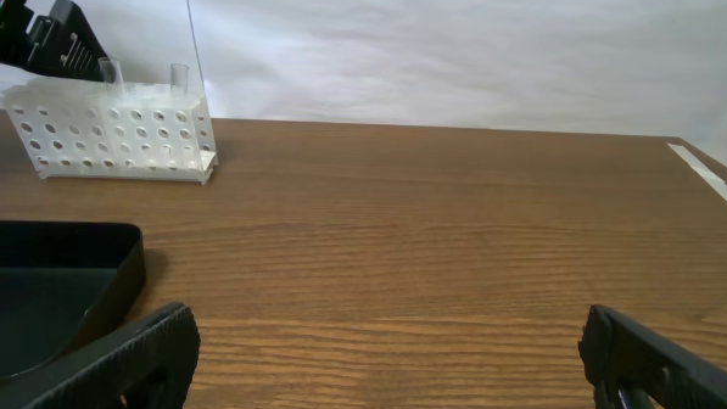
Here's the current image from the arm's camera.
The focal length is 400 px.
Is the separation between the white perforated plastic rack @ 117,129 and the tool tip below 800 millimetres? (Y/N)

Y

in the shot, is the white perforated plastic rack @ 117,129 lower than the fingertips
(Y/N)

N

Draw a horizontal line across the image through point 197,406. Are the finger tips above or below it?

above

